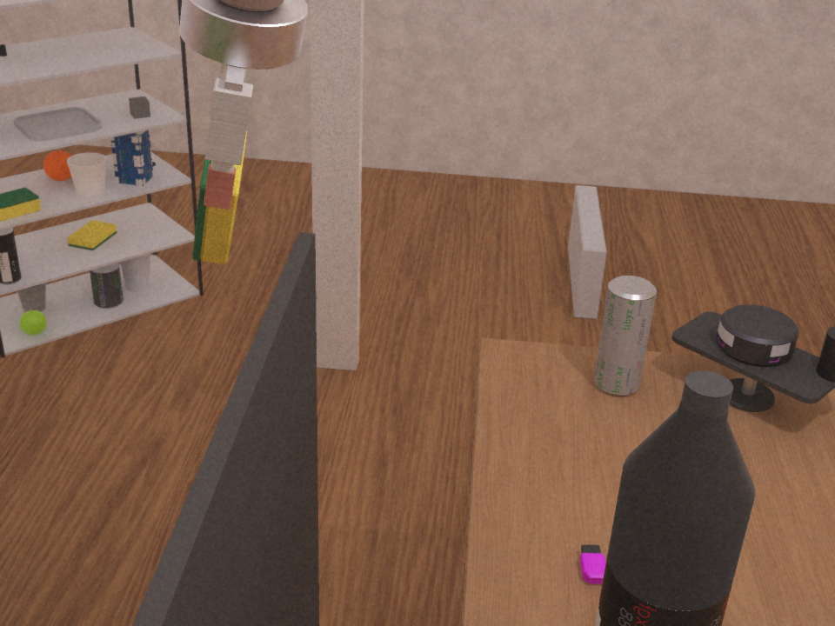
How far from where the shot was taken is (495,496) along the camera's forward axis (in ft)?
3.410

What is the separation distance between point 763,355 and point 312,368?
0.543m

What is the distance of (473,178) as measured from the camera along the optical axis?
3.529 meters

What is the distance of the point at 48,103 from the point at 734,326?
3011 mm

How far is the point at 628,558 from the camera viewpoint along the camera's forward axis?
2.334ft

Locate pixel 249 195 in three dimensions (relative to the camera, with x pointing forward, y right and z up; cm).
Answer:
(333.8, -53.8, 37.7)

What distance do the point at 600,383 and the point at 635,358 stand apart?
5.4 cm

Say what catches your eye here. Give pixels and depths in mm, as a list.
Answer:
- can (624,335): 1155 mm
- plug (592,563): 946 mm

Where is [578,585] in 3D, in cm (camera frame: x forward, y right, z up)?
(93.9, 14.5, -24.5)

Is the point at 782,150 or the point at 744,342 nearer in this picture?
the point at 744,342

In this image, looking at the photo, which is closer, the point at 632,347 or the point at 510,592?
the point at 510,592

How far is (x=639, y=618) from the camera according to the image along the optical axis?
722mm

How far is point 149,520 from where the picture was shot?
200.9 centimetres

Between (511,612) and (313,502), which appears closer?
(511,612)

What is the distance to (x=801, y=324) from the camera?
276.2cm

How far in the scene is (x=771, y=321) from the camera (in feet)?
3.833

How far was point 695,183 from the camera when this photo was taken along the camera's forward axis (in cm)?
348.2

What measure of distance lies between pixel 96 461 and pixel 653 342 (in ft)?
4.510
